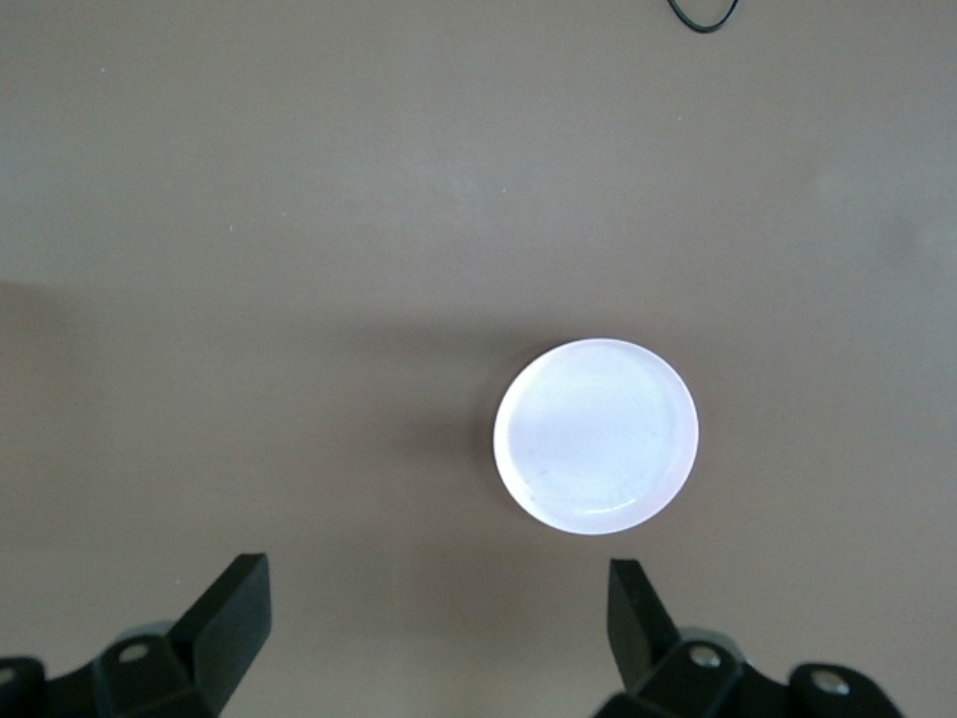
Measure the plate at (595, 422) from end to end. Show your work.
Physical size ≈ 18.6 cm
Opposite edges: (494, 436), (697, 436)
Apparent size = 697 - 494 = 203 px
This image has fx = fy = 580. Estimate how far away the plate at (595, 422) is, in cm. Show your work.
Distance = focal length · physical size / apparent size = 580 · 18.6 / 203 = 53.1 cm
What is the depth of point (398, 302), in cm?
51.8
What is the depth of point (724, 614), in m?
0.577
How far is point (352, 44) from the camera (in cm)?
47.7
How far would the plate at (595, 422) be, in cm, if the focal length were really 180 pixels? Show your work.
Distance = focal length · physical size / apparent size = 180 · 18.6 / 203 = 16.5 cm
